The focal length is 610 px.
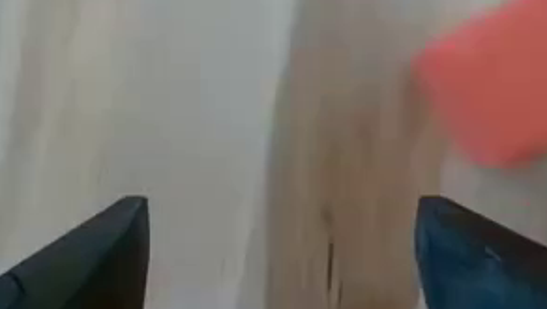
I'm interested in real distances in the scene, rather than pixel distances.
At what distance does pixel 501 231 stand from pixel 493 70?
0.043m

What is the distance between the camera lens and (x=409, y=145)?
0.156m

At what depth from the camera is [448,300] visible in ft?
0.320

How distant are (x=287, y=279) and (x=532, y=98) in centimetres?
7.3

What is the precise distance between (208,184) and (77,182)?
3.6 centimetres

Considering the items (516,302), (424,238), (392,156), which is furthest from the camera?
(392,156)

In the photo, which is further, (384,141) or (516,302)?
(384,141)

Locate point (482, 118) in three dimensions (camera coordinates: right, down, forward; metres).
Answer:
(0.042, -0.007, 0.125)

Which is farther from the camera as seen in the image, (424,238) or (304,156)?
(304,156)

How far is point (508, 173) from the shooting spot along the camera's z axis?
0.505 ft

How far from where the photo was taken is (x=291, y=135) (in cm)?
15.8

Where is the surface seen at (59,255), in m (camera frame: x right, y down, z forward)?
(-0.028, 0.013, 0.079)

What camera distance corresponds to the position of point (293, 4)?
15.7cm

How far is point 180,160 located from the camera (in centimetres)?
16.0

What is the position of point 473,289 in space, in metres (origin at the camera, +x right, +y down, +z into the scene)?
(0.028, 0.019, 0.090)

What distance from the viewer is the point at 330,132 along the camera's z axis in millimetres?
157

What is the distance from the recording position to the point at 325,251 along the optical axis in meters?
0.158

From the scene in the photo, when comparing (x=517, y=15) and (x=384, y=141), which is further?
(x=384, y=141)

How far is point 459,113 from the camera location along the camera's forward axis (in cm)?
12.6

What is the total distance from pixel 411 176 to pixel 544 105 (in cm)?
4.0

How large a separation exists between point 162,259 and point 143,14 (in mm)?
66

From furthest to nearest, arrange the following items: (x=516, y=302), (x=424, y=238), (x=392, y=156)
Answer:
1. (x=392, y=156)
2. (x=424, y=238)
3. (x=516, y=302)
